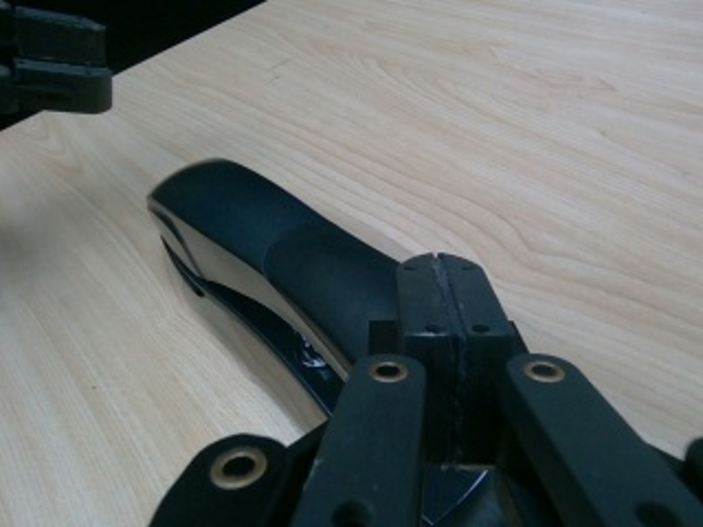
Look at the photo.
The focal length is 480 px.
Tell me how far into the scene the surface at (354, 407) sits, measured from the camera.
Answer: 6.2 cm.
Tell me how far into the scene the surface at (341, 220) sits, measured from the camera.
Answer: 28.2 cm.
Tell me how far into the scene the stapler at pixel (282, 264) sits, measured from the camera.
Answer: 18.7 cm.
Tell me how far into the scene the surface at (231, 146) sits, measured from the camera.
Answer: 36.3 cm.
Tell me how far into the scene the surface at (214, 66) sits, measured from the camera.
Answer: 46.3 cm.
